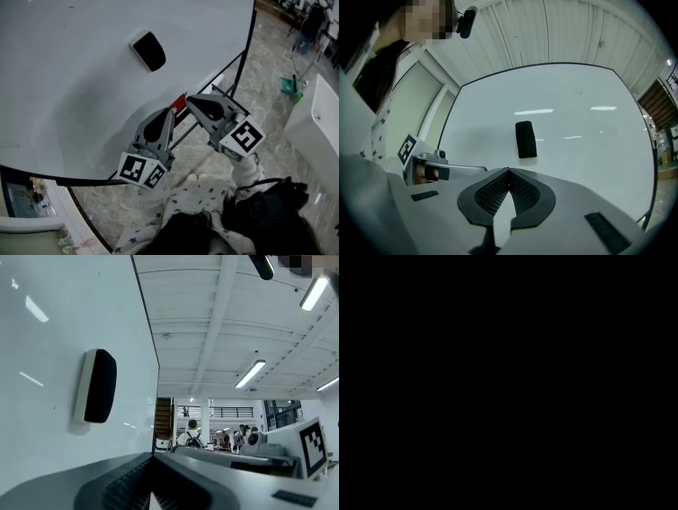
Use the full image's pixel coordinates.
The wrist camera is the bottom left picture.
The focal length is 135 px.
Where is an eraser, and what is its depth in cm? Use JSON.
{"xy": [99, 385], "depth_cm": 19.4}
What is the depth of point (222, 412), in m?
4.741
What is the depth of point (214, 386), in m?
4.013
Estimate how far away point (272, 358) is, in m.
2.403
